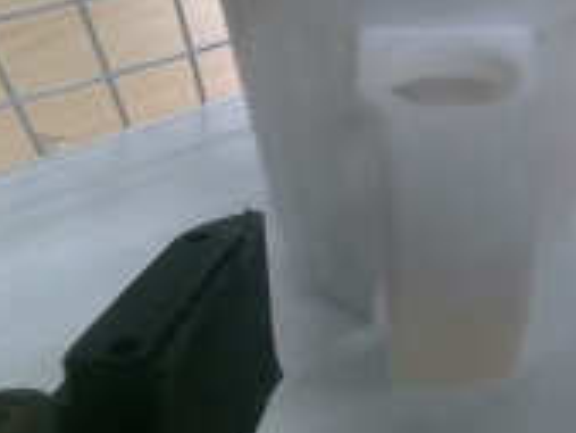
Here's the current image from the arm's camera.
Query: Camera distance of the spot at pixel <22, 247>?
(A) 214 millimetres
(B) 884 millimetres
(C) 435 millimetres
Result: A
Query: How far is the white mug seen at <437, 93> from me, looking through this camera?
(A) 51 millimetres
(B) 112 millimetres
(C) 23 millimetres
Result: B
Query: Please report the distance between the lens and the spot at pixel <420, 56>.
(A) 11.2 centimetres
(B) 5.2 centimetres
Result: A
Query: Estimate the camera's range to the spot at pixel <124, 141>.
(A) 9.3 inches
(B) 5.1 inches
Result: A
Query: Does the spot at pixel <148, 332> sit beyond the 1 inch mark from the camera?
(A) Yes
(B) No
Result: A
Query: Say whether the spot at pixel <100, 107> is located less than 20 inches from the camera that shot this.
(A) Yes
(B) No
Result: A
